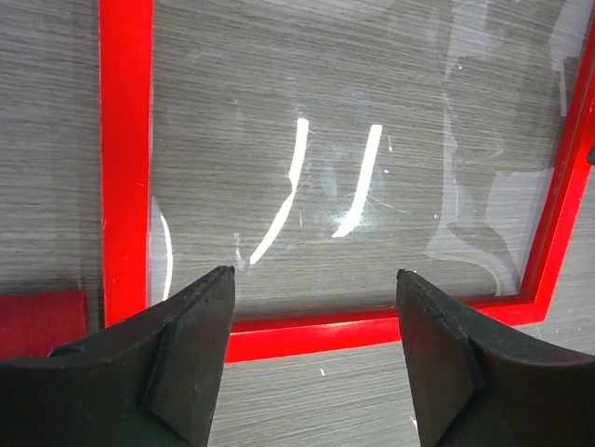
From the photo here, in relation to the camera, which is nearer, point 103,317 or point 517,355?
point 517,355

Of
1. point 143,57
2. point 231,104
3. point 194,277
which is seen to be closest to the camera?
point 143,57

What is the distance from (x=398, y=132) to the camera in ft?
0.83

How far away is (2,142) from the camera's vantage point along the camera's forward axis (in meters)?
0.19

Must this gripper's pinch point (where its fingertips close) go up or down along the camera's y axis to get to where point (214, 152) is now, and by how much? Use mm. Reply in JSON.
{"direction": "up", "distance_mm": 57}

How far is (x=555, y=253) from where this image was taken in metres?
0.32

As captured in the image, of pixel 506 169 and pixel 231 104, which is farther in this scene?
pixel 506 169

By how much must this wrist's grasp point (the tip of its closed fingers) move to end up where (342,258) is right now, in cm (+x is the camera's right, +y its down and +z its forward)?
(2.4, 0.4, 11.8)

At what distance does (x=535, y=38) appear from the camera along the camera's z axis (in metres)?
0.27

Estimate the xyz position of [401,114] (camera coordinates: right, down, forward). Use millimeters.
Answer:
(66, -69, 251)

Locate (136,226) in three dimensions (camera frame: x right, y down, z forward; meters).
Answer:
(-0.079, 0.002, 0.203)

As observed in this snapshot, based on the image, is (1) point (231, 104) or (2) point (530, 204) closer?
(1) point (231, 104)

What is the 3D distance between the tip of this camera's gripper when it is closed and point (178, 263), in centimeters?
10.9

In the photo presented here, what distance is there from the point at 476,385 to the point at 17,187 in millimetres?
211

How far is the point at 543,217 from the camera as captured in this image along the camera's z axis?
1.043 ft

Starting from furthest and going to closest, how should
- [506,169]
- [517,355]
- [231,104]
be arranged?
[506,169] > [231,104] > [517,355]

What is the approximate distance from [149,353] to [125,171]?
5.37 inches

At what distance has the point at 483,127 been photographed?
27.6cm

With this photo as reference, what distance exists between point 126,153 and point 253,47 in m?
0.08

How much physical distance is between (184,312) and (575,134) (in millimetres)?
322

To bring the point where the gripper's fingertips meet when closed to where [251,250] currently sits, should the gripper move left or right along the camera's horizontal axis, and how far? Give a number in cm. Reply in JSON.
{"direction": "left", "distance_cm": 3.4}

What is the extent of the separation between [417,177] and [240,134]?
123mm

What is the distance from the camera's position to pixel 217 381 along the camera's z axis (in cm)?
12.7

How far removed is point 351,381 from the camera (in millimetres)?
302

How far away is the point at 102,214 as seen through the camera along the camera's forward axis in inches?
7.64

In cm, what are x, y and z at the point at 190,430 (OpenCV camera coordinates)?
(-2.6, 5.1, 9.9)

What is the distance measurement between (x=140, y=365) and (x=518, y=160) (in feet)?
1.00
